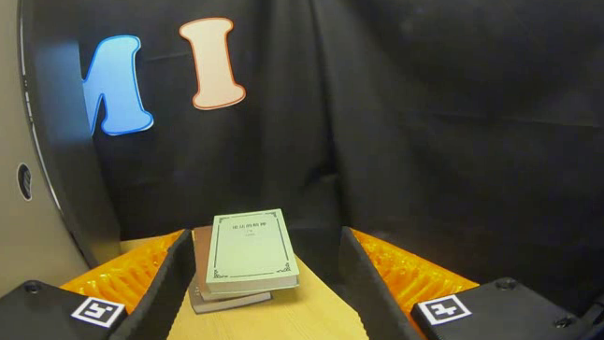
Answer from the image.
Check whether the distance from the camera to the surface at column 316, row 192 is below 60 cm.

no

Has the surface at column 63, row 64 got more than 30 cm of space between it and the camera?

yes

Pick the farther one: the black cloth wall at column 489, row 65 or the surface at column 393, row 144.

The surface at column 393, row 144, I'd say.

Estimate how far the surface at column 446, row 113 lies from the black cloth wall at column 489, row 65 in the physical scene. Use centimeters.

Just about 17.8 cm.

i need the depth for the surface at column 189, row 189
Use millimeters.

869 mm from the camera.

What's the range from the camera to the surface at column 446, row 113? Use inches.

I'd estimate 26.9 in.

